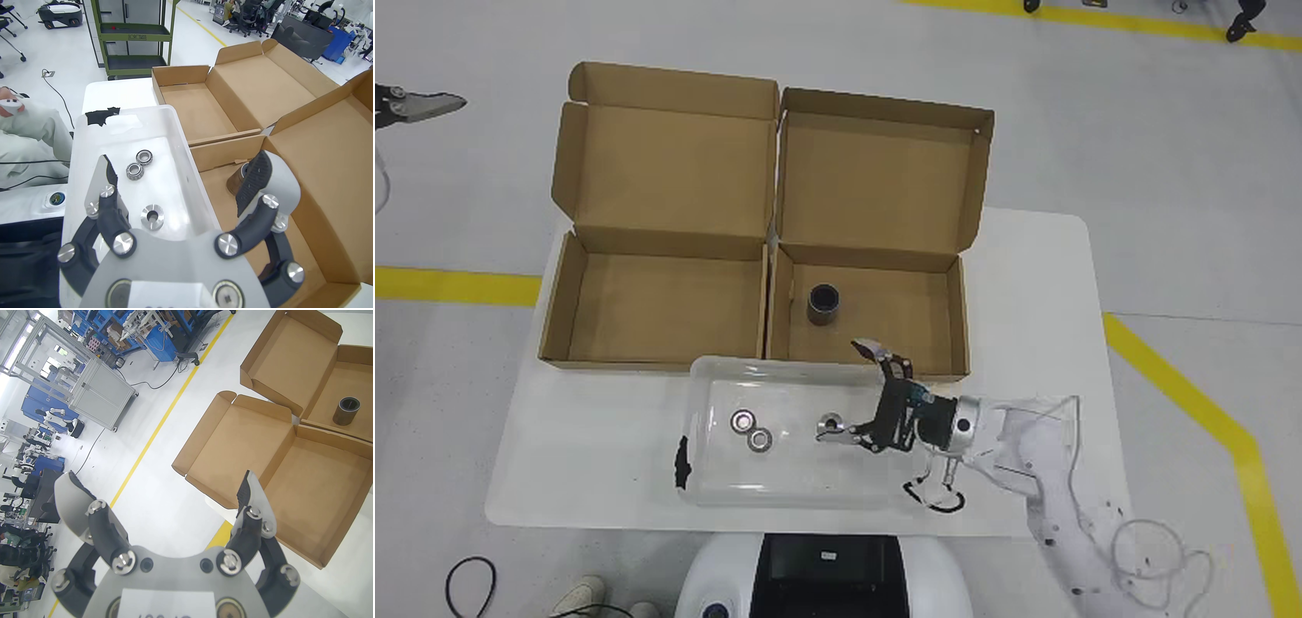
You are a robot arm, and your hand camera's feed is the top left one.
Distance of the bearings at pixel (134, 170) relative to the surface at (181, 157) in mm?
Roughly 115 mm.
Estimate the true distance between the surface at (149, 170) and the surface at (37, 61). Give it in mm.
Roughly 2317 mm.
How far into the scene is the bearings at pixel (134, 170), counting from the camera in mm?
Roughly 312 mm.
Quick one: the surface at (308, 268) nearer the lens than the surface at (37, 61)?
Yep.
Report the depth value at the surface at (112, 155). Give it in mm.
Roughly 334 mm.
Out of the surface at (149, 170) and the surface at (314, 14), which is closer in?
The surface at (149, 170).
